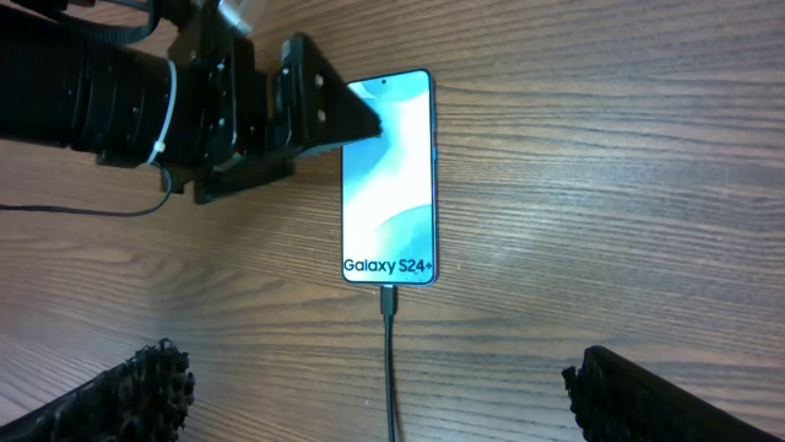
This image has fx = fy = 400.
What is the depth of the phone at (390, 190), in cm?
30.2
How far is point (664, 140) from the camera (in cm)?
24.2
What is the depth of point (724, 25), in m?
0.235
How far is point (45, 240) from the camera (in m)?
0.461
